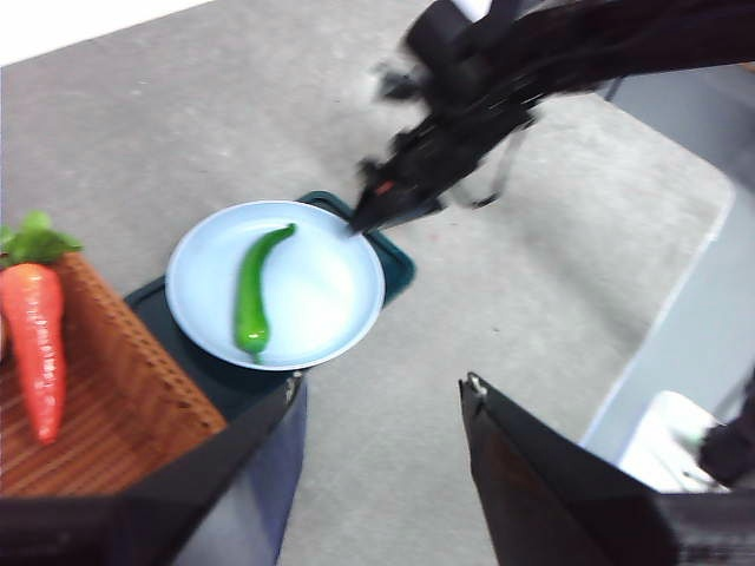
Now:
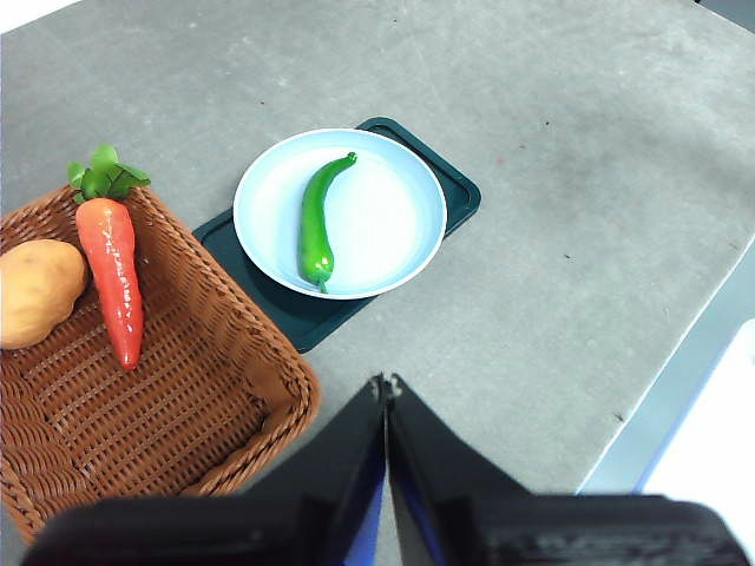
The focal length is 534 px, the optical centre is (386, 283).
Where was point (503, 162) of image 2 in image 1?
[436, 238]
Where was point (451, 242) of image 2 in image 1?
[387, 314]
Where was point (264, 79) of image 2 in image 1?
[207, 149]
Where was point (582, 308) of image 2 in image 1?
[510, 380]
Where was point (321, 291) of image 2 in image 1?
[255, 362]
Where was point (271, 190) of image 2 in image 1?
[209, 258]
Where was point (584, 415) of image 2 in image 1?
hidden
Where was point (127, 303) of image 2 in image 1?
[50, 373]
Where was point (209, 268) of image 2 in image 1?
[139, 337]
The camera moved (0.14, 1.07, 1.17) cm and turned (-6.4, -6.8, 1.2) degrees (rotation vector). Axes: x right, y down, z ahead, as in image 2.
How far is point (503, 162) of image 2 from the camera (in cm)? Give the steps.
Same point in image 1: (436, 238)
Lens distortion: small
Corrected for the turn = (436, 238) rotated by (6.4, 6.8, -1.2) degrees = (501, 174)
Parallax in y = 174 - 162 = 12 px
Pixels from centre = 174 - 283 = -109 px
Depth = (focal length * move down - pixels from centre * move ahead) / parallax = (534 * 1.07 - (-109) * 1.17) / 12 = (571.38 - (-127.53)) / 12 = 698.91 / 12 = 58.2 cm
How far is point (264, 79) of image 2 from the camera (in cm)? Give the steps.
Same point in image 1: (207, 149)
Lens distortion: small
Corrected for the turn = (207, 149) rotated by (6.4, 6.8, -1.2) degrees = (267, 92)
Parallax in y = 92 - 79 = 13 px
Pixels from centre = 92 - 283 = -191 px
Depth = (focal length * move down - pixels from centre * move ahead) / parallax = (534 * 1.07 - (-191) * 1.17) / 13 = (571.38 - (-223.47)) / 13 = 794.85 / 13 = 61.1 cm
